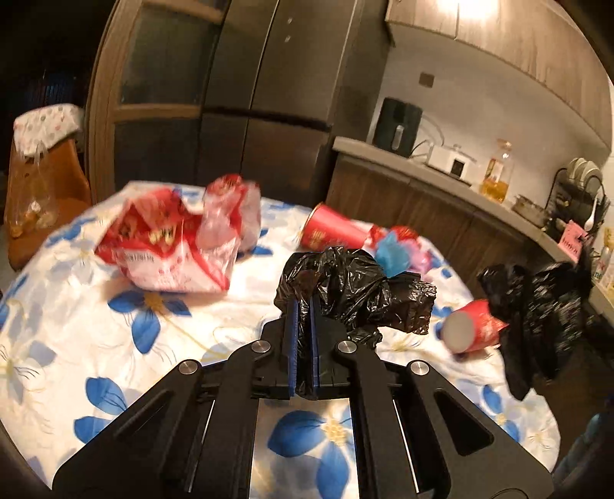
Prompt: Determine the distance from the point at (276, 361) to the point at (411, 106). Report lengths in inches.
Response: Estimated: 51.0 in.

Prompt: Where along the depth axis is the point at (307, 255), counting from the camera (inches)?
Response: Somewhere near 5.7 in.

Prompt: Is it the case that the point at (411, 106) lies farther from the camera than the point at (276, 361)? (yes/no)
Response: Yes

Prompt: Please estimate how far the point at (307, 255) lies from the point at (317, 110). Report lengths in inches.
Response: About 31.1 in.

